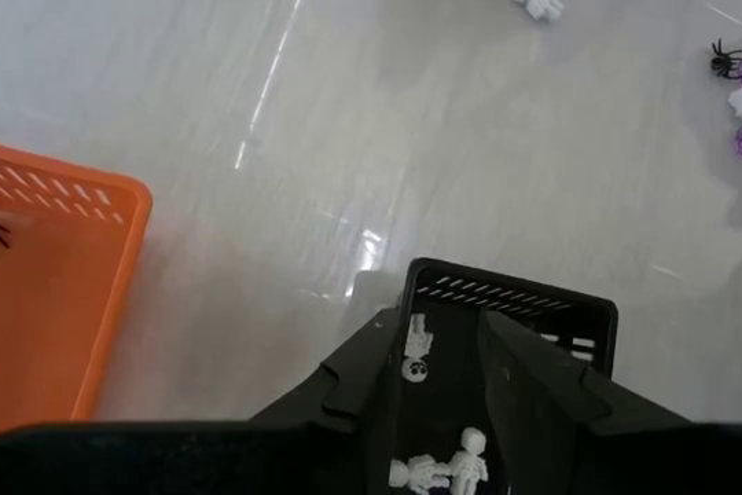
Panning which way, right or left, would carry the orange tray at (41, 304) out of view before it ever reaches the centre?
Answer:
right
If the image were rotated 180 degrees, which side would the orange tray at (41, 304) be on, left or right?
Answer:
right
